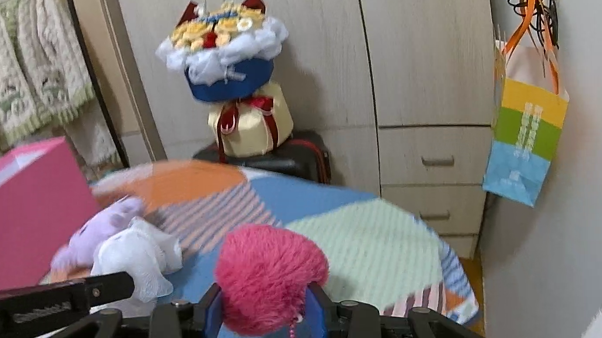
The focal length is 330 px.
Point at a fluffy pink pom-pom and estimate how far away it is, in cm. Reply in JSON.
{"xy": [265, 270], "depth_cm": 14.1}
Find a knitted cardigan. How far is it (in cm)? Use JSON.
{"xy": [19, 70], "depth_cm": 81.6}
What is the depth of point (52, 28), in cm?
86.6
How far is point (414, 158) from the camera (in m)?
0.867
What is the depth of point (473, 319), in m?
0.292
